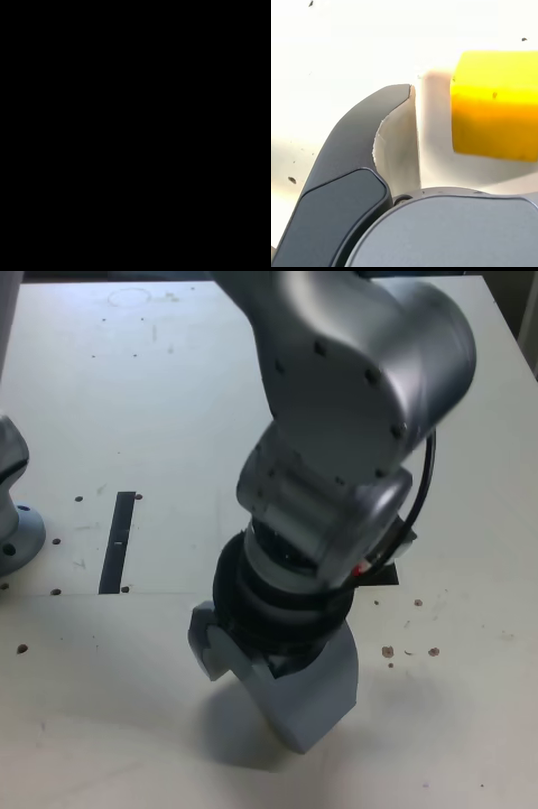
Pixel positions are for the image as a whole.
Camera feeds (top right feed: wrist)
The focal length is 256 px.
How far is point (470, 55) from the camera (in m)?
0.128
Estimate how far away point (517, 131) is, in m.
0.106
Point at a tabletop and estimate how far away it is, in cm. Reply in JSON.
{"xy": [369, 38], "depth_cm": 15.2}
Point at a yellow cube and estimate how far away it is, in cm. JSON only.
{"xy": [501, 106], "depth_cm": 10.2}
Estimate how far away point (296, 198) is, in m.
0.296
